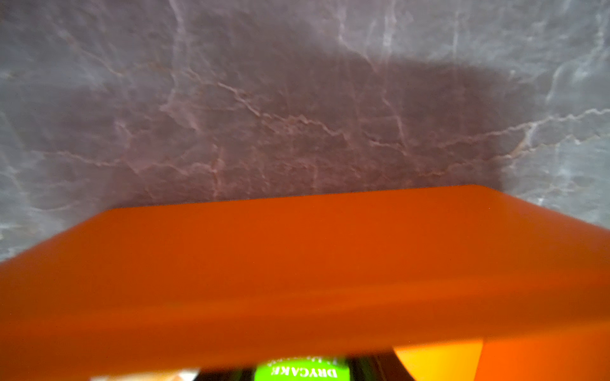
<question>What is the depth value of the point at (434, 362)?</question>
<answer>4.5 inches from the camera.</answer>
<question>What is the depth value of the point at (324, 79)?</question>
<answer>3.0 inches from the camera.</answer>
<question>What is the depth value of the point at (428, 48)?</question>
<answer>3.0 inches from the camera.</answer>
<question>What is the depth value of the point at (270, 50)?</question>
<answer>2.9 inches from the camera.</answer>
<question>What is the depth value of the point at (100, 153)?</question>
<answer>3.1 inches from the camera.</answer>
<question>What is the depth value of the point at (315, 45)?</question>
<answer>2.9 inches from the camera.</answer>
